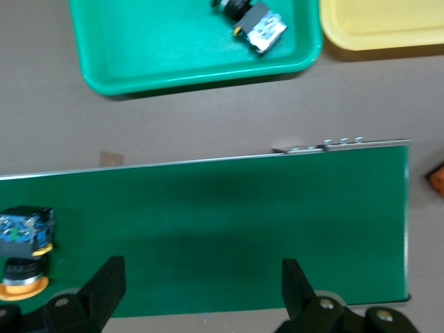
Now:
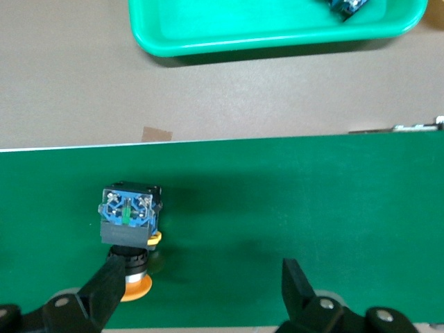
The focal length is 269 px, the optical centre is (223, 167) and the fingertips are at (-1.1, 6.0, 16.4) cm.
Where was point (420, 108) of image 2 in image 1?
[331, 126]
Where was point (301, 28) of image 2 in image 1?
[225, 65]
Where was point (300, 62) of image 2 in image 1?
[227, 92]
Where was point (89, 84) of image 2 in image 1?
[52, 118]
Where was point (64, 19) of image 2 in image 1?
[27, 65]
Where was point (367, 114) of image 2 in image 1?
[286, 133]
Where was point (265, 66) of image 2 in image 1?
[198, 96]
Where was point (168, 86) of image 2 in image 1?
[119, 116]
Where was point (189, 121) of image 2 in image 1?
[138, 145]
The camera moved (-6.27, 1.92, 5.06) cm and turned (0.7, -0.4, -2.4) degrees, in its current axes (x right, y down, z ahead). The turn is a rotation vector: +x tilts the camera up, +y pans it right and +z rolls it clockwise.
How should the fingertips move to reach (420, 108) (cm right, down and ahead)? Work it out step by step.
Match in image 1: (331, 126)
Lens distortion: small
With the camera's turn undone = (331, 126) rotated by (-0.7, 0.4, 2.4) degrees = (335, 134)
Shift in x = 335 - 420 = -85 px
Pixels from centre = 335 - 223 = 112 px
Depth = (focal length * move right - pixels from centre * move ahead) / shift = (269 * (-6.27) - 112 * 5.06) / (-85) = (-1686.63 - 566.72) / (-85) = -2253.35 / (-85) = 26.5 cm
Right of the camera ~ 19.6 cm
Down from the camera ~ -5.9 cm
From the fingertips = (right, down, depth) - fingertips = (19.6, -5.9, 26.5) - (-1.1, 6.0, 16.4) = (20.7, -11.9, 10.1) cm
If I closed now, would that point be between the fingertips? no
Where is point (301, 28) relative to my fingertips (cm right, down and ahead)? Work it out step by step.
Match in image 1: (225, 65)
Lens distortion: small
With the camera's turn undone = (225, 65) rotated by (-0.7, 0.4, 2.4) degrees = (231, 69)
Shift in x = 231 - 301 = -70 px
Pixels from centre = 231 - 223 = 8 px
Depth = (focal length * move right - pixels from centre * move ahead) / shift = (269 * (-6.27) - 8 * 5.06) / (-70) = (-1686.63 - 40.48) / (-70) = -1727.11 / (-70) = 24.7 cm
Right of the camera = (x - centre x) * depth / focal length = (301 - 223) * 24.7 / 269 = 7.2 cm
Down from the camera = (y - centre y) * depth / focal length = (28 - 167) * 24.7 / 269 = -12.8 cm
From the fingertips = (right, down, depth) - fingertips = (7.2, -12.8, 24.7) - (-1.1, 6.0, 16.4) = (8.3, -18.8, 8.3) cm
If I closed now, would that point be between the fingertips? no
